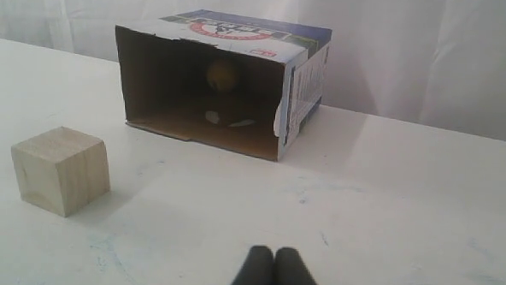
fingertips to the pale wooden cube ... 34.7 cm
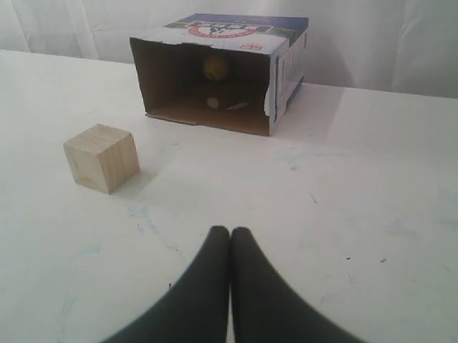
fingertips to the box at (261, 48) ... 43.4 cm
